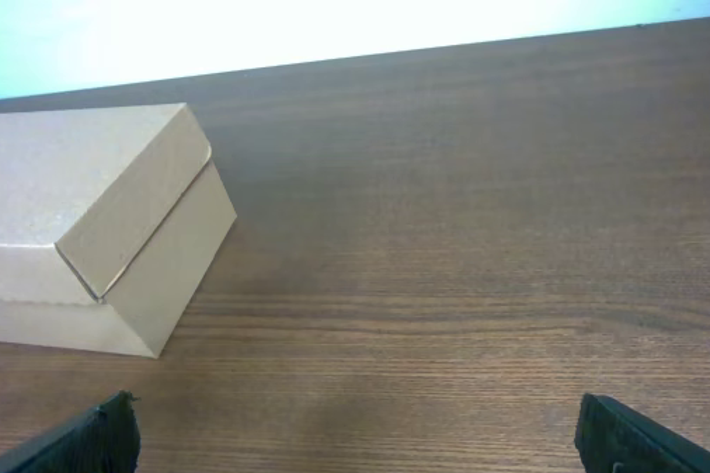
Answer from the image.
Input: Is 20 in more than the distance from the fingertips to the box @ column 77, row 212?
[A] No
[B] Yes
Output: [B] Yes
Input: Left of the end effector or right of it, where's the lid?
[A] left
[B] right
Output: [A] left
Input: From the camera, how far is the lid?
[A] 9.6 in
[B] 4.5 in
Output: [A] 9.6 in
